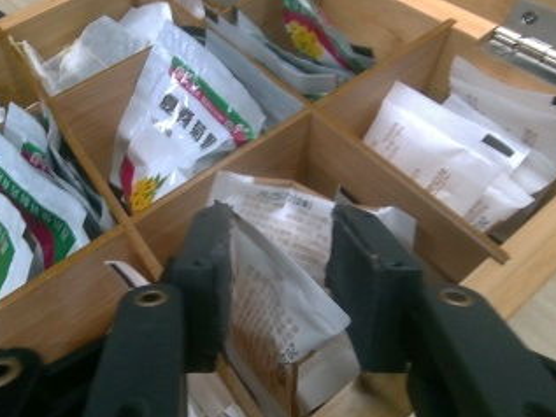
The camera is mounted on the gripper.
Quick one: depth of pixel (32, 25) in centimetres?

17.3

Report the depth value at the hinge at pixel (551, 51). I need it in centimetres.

13.8

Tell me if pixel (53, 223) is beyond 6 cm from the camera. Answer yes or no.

yes

